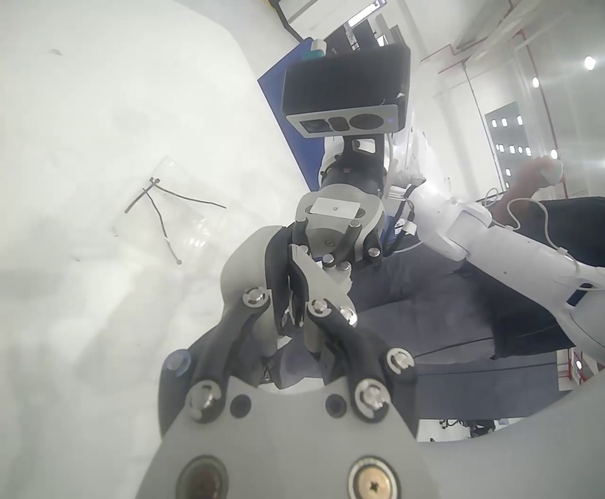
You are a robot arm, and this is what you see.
I need to know which of point (133, 347) and point (246, 16) is farther from the camera.
The farther one is point (246, 16).
I need to know which of point (331, 69) and point (437, 22) is farther from the camera.
The farther one is point (437, 22).
I need to know which of point (280, 18) and point (162, 175) is farther from the camera.
The farther one is point (280, 18).
Where along the depth axis is point (278, 304), counting from the camera?
I'd say 4.2 in.
Next, the distance between point (278, 304) and point (331, 69).
~4.9 in
Distance, point (162, 175) to point (280, 18)?
Looks like 204.9 in.
